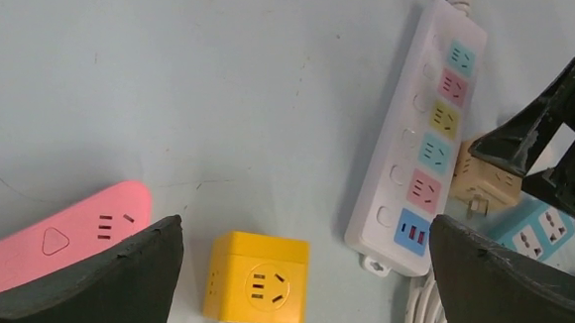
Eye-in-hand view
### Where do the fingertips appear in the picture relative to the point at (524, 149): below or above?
below

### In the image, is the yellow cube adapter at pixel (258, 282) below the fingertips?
yep

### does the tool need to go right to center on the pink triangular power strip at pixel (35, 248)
nope

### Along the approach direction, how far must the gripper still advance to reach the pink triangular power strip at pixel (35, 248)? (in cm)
about 4.6 centimetres

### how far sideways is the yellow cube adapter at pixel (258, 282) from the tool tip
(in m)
0.032 metres left

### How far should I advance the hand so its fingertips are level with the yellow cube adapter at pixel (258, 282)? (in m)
about 0.045 metres

